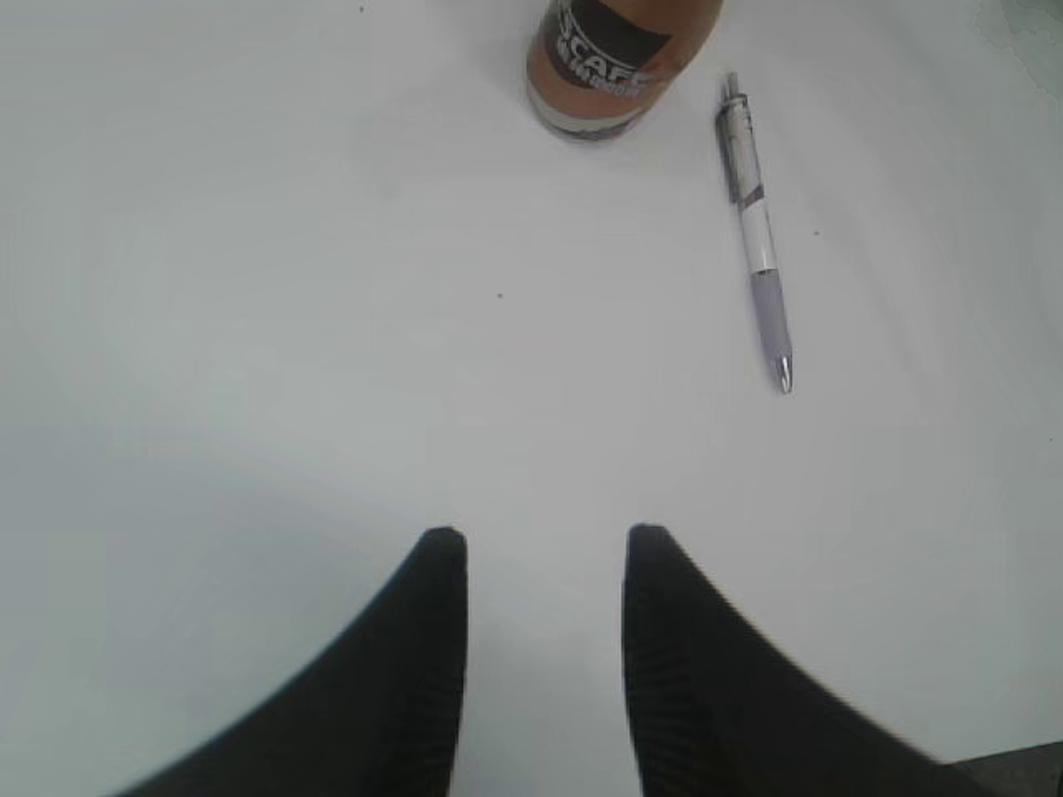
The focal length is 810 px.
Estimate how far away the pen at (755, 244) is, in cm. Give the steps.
True size ≈ 14.9 cm
Edges: (726, 79), (782, 392)
Size in the image = √((782 − 726)² + (392 − 79)²) = 318 px
Distance = focal length × true size / size in the image = 810 × 14.9 / 318 = 38.0 cm
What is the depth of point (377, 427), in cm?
32.6
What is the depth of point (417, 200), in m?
0.343
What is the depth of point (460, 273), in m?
0.343
